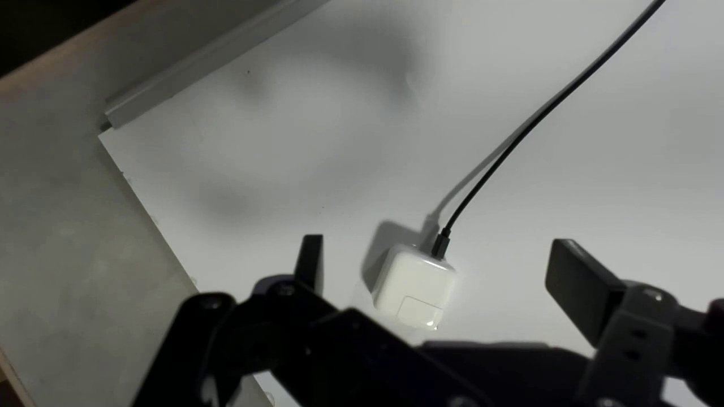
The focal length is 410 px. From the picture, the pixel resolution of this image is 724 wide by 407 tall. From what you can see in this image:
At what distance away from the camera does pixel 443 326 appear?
298 millimetres

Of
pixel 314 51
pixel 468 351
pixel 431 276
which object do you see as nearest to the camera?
pixel 468 351

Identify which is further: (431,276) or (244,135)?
(244,135)

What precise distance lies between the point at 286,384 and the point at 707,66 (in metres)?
0.344

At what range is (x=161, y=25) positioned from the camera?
27.8cm

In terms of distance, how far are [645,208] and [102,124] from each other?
1.255 ft

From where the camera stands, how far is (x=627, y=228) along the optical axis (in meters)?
0.294

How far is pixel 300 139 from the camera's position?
0.287 meters

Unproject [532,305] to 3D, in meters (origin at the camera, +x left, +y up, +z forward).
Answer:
(-0.121, -0.071, 0.297)

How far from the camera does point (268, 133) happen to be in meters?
0.286

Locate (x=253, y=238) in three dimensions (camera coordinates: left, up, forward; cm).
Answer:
(7.7, -2.3, 29.1)

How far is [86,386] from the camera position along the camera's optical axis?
0.302 meters

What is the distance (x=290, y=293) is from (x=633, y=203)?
27.8 centimetres

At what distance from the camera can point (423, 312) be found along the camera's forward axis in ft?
0.862

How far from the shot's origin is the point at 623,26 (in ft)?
0.934

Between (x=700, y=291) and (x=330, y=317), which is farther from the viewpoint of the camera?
(x=700, y=291)

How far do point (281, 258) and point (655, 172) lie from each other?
270 millimetres

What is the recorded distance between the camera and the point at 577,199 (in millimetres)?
292

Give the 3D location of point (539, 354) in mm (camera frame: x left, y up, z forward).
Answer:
(-40, -34, 94)

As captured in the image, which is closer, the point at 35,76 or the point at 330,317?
the point at 330,317

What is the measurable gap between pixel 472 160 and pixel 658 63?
14.4 cm

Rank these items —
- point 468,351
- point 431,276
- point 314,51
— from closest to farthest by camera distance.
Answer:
1. point 468,351
2. point 431,276
3. point 314,51

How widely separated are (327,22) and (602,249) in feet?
0.816
